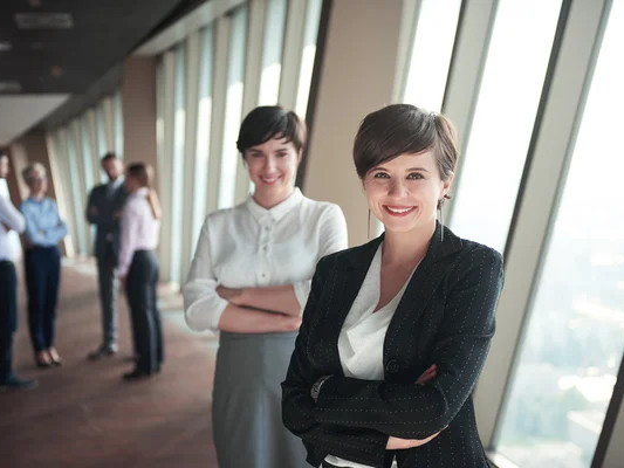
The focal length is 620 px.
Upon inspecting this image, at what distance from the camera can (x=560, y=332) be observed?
3156 millimetres

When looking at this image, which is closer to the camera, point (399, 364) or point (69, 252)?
point (399, 364)

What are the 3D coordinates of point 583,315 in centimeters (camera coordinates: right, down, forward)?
(131, 39, 301)

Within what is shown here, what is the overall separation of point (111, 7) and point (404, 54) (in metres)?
4.39

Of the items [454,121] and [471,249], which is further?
[454,121]

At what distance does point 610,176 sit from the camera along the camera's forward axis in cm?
286

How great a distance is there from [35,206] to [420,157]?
17.6 ft

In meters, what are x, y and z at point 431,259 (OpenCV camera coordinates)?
(0.28, 0.06, 1.45)

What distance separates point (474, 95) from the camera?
3.55 meters

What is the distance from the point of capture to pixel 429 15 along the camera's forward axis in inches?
150

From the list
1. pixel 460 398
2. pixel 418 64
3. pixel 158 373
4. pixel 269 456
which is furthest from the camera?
pixel 158 373

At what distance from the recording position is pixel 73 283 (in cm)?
1166

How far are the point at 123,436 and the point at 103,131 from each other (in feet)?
39.6

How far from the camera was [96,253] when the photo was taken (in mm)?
6457

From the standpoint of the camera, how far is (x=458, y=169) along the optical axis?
3.70 metres

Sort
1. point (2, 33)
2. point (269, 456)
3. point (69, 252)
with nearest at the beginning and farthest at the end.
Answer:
1. point (269, 456)
2. point (2, 33)
3. point (69, 252)

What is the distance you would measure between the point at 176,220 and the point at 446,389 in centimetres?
934

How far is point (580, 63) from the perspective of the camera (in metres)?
2.83

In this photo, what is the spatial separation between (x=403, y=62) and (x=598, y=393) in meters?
2.25

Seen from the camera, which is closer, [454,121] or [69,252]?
[454,121]

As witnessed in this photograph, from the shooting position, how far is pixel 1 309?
512 cm

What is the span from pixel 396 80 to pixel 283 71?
2.81 meters

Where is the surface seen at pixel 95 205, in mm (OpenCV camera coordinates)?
(-2283, -302, 6516)
